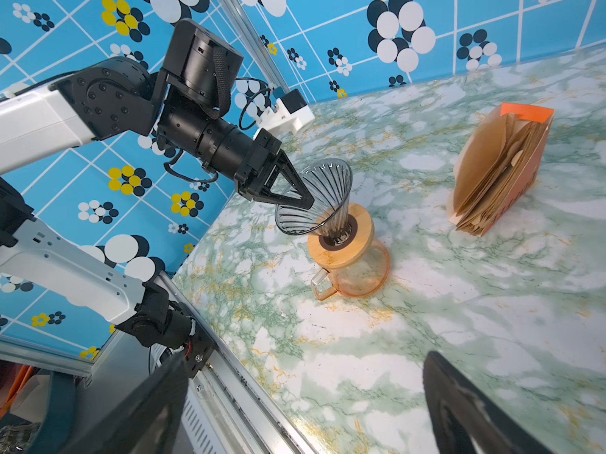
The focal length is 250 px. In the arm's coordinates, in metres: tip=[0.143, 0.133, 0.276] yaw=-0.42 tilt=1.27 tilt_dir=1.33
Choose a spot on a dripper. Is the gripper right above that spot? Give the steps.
Dripper: pixel (330, 182)
Spot straight below the gripper: (427, 435)
Gap right in the picture: about -0.019 m
Gap up in the picture: about 0.234 m
Picture right, in the arm's axes = (cos(yaw), sin(yaw)) = (cos(-0.42), sin(-0.42)) = (0.913, -0.408)
Picture up, in the arm's axes = (-sin(yaw), cos(yaw)) = (0.408, 0.913)
Move = gap right * picture right + gap up * picture up = -0.019 * (0.913, -0.408) + 0.234 * (0.408, 0.913) = (0.078, 0.221) m
Target = tip + move = (0.143, 0.133) + (0.078, 0.221) = (0.221, 0.354) m
Length of the move = sqrt(0.078^2 + 0.221^2) = 0.234 m
Lined up (within 0.02 m)? 0.234 >= 0.02, so no
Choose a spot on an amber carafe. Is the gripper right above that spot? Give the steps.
Amber carafe: pixel (364, 281)
Spot straight below the gripper: (427, 435)
Gap right in the picture: about -0.034 m
Gap up in the picture: about 0.180 m
Picture right, in the arm's axes = (cos(yaw), sin(yaw)) = (cos(-0.42), sin(-0.42)) = (0.913, -0.408)
Picture up, in the arm's axes = (-sin(yaw), cos(yaw)) = (0.408, 0.913)
Move = gap right * picture right + gap up * picture up = -0.034 * (0.913, -0.408) + 0.180 * (0.408, 0.913) = (0.042, 0.178) m
Target = tip + move = (0.143, 0.133) + (0.042, 0.178) = (0.185, 0.311) m
Length of the move = sqrt(0.042^2 + 0.178^2) = 0.183 m
Lined up (within 0.02 m)? 0.183 >= 0.02, so no
